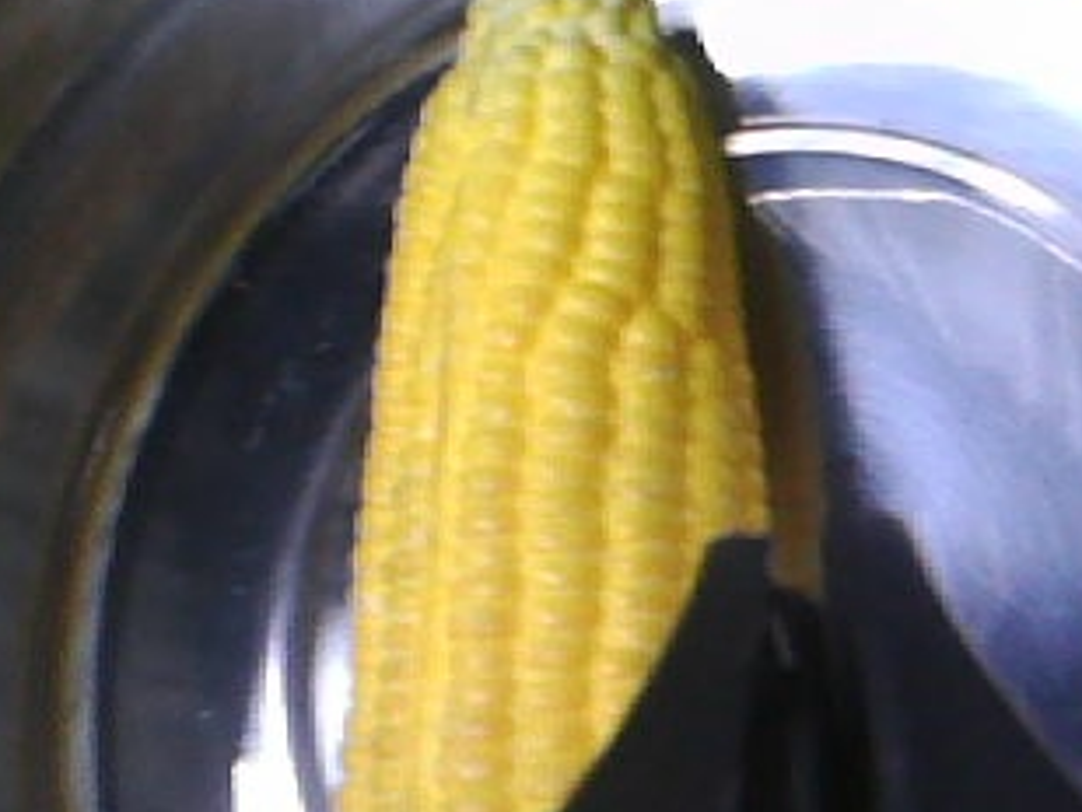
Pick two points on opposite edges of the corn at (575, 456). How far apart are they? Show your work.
True span ≈ 4.4 cm
Opposite edges: (374, 438), (761, 473)
Apparent span = √((761 − 374)² + (473 − 438)²) = 389 px
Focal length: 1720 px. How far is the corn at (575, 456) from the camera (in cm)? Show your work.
Depth = focal length × true span ÷ apparent span = 1720 × 4.4 ÷ 389 = 19.5 cm
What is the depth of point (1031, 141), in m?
0.22
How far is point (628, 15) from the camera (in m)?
0.21
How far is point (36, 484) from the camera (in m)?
0.22
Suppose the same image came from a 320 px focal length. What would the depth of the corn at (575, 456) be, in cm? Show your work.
Depth = focal length × true span ÷ apparent span = 320 × 4.4 ÷ 389 = 3.6 cm
